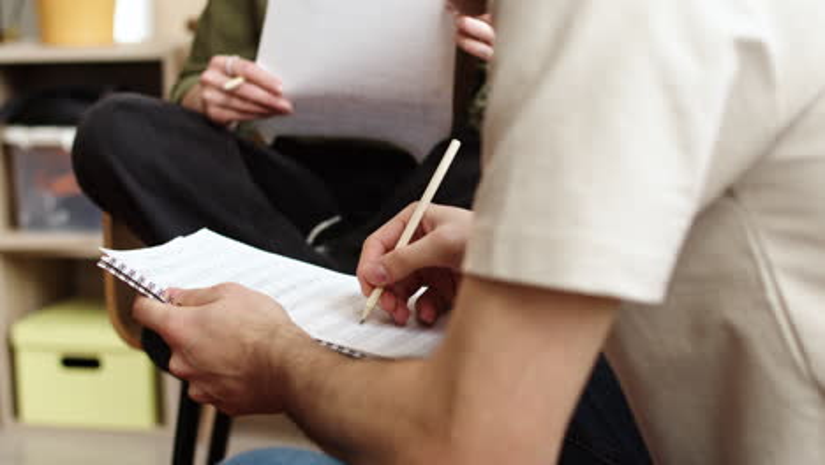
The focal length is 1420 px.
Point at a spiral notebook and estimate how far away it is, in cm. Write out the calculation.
Location: (279, 282)
Edges: (103, 250), (438, 342)
Size in pixels = √((438 - 103)² + (342 - 250)²) = 347 px
Real size ≈ 26.0 cm
Depth = focal length · real size / size in pixels = 1420 · 26.0 / 347 = 106.4 cm
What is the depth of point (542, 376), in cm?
77.7
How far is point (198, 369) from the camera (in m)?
1.004
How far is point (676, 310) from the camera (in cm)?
87.1
